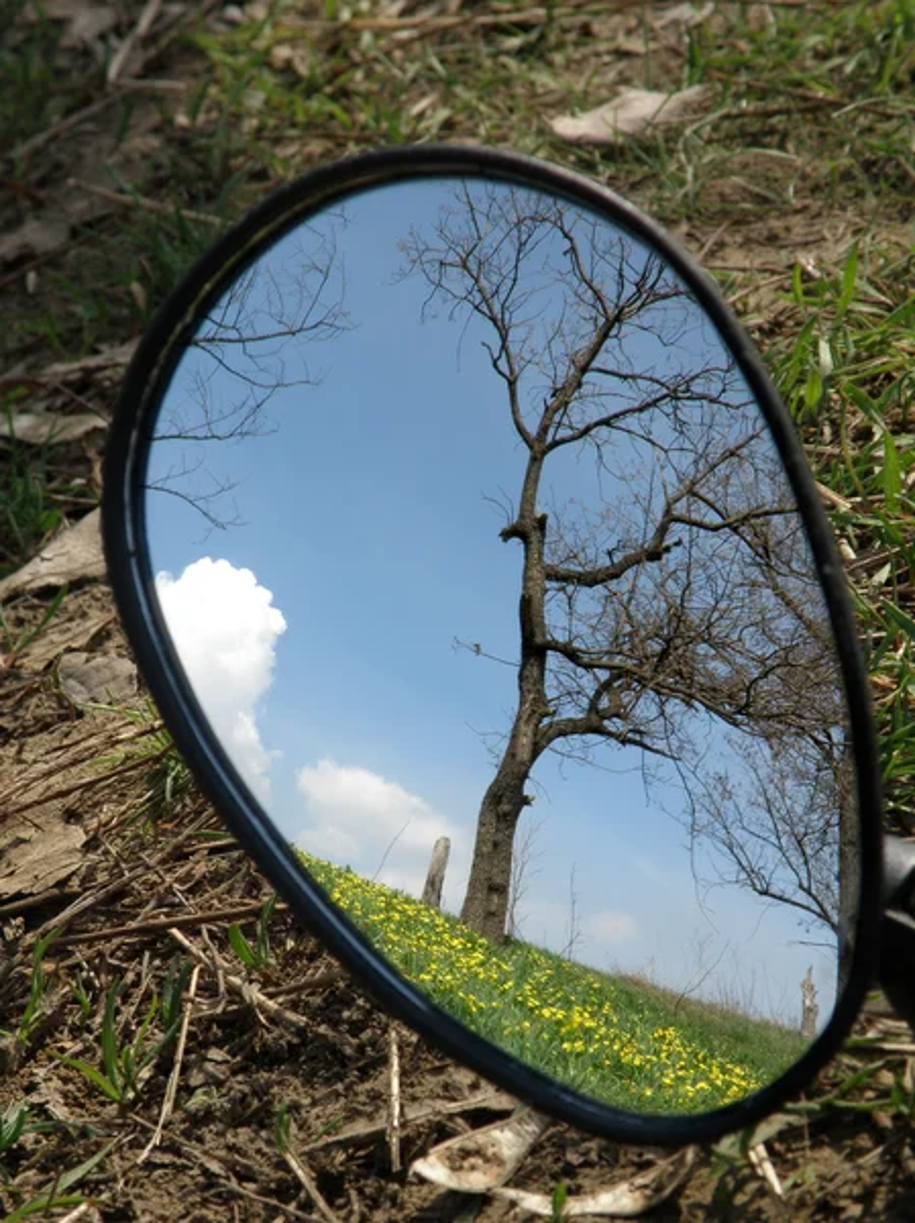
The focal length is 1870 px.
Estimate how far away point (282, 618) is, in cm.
35.2
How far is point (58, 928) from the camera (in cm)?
43.7
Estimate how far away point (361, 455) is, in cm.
34.1
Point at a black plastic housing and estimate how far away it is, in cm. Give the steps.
Position in the image: (210, 749)
Opposite edges: (259, 210), (708, 1132)
Apparent span = √((708 - 259)² + (1132 - 210)²) = 1026 px
True span ≈ 18.5 cm
Depth = focal length × true span / apparent span = 1870 × 18.5 / 1026 = 33.7 cm
